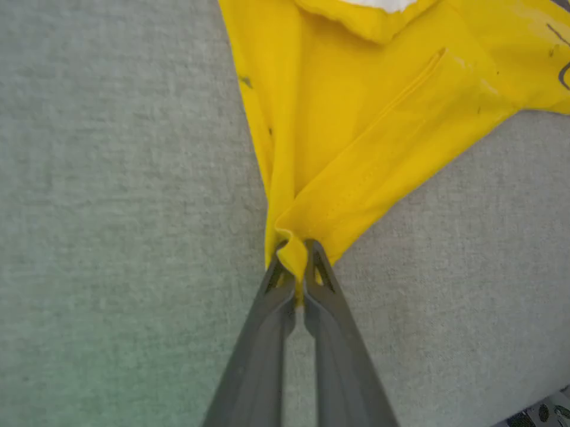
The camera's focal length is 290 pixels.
depth reading for the garment at (x=360, y=149): 10 cm
pixel (x=174, y=88) depth value: 9 cm
less depth (pixel (x=138, y=352) vs pixel (x=398, y=219)): Pixel (x=138, y=352)
distance from camera to pixel (x=161, y=362): 9 cm
measured depth of pixel (x=150, y=270): 9 cm
sensor-to-pixel (x=485, y=91) distance: 12 cm
